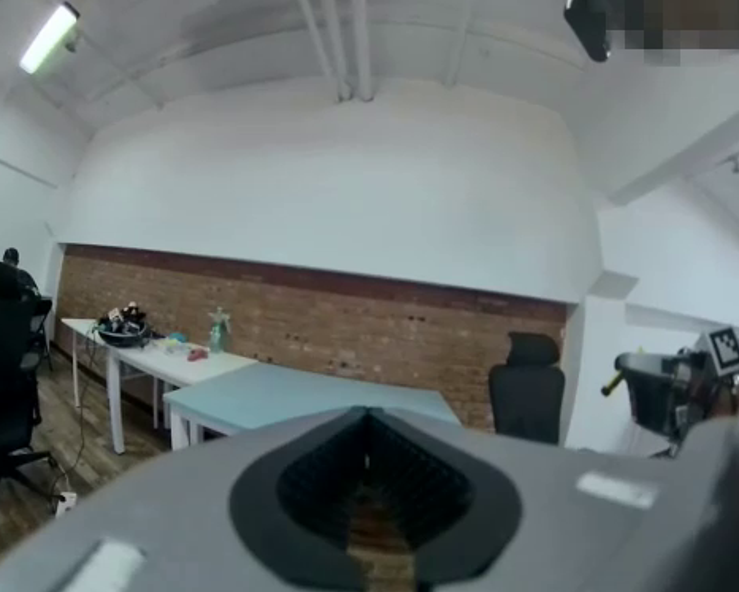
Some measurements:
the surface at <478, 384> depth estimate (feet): 4.7
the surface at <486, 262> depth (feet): 4.5
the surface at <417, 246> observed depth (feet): 4.5
